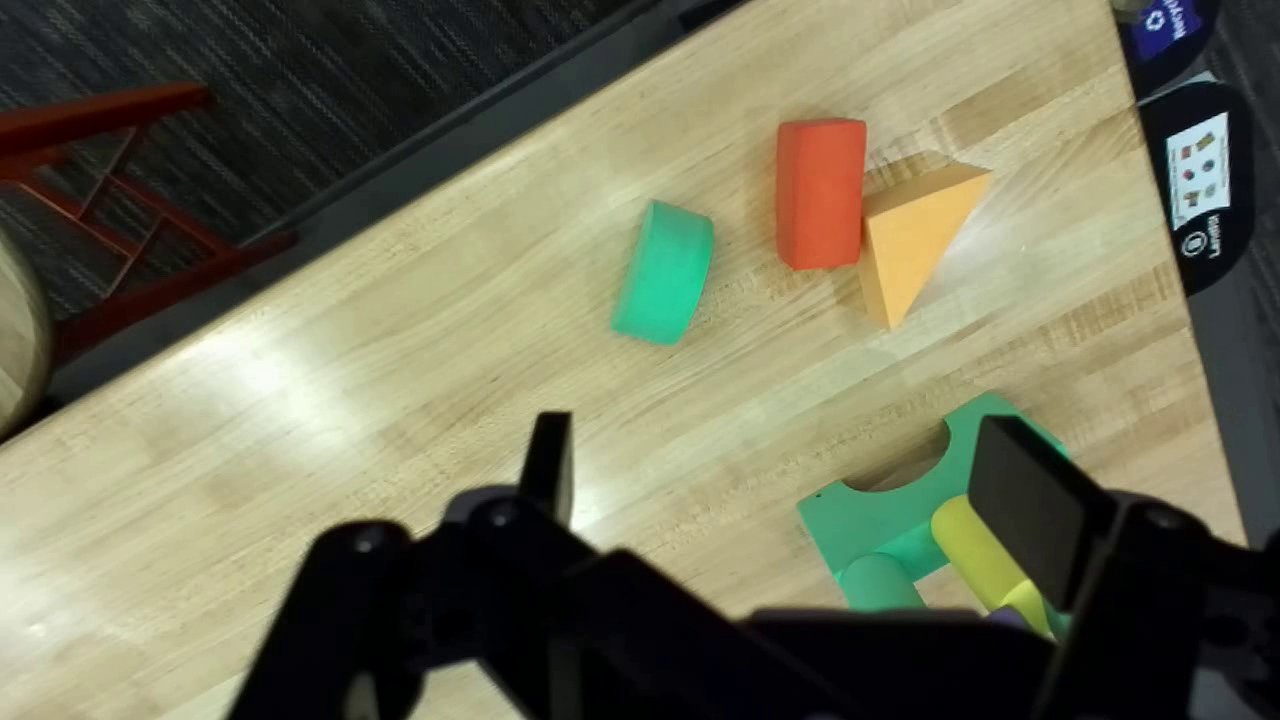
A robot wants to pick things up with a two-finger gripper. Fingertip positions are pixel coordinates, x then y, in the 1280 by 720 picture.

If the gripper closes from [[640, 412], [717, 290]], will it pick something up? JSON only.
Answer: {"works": false, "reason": "slips"}

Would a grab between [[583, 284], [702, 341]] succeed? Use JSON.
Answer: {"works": true}

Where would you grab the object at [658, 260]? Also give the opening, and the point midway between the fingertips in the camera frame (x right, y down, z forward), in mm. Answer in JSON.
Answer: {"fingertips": [[647, 344], [687, 201]], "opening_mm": 87, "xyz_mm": [15, -49, 422]}

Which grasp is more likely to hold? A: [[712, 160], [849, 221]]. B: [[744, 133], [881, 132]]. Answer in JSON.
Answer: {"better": "B", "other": "blocked"}

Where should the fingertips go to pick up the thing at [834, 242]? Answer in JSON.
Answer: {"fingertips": [[753, 168], [868, 153]]}

